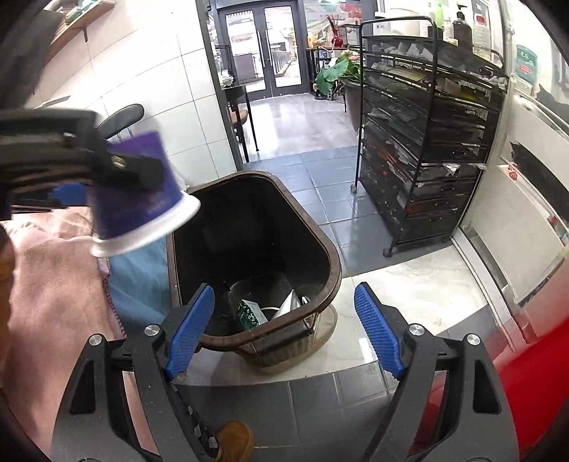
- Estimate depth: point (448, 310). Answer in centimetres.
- 62.1 centimetres, roughly.
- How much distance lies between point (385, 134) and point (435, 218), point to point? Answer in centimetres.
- ~37.8 centimetres
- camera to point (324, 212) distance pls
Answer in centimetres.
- It's roughly 106.5 centimetres from the lens.
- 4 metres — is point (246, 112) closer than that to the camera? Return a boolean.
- true
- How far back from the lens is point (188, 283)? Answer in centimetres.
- Roughly 29.8 centimetres.
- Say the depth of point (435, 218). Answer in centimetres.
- The depth is 70.5 centimetres.
